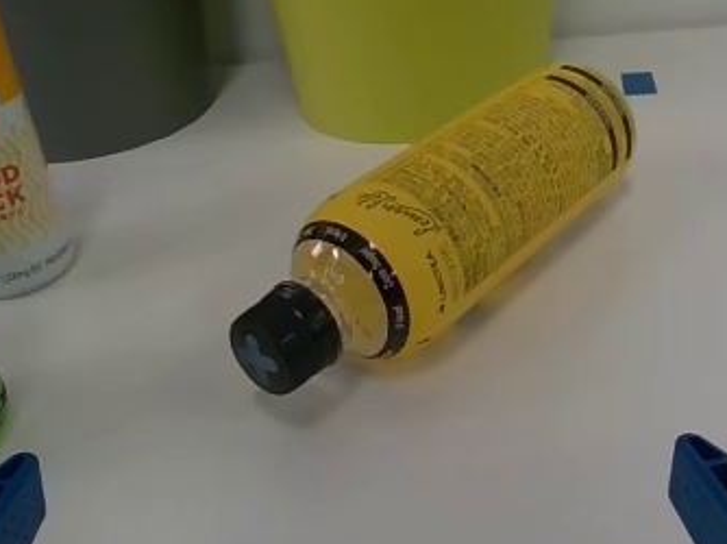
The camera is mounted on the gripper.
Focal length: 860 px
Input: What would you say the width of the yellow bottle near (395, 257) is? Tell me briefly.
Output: The width of the yellow bottle near (395, 257) is 60 mm.
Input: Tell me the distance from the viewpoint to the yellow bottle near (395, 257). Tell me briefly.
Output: The yellow bottle near (395, 257) appears at a camera distance of 281 mm.
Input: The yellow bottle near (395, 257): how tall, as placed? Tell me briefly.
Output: In this pose, the height of the yellow bottle near (395, 257) is 65 mm.
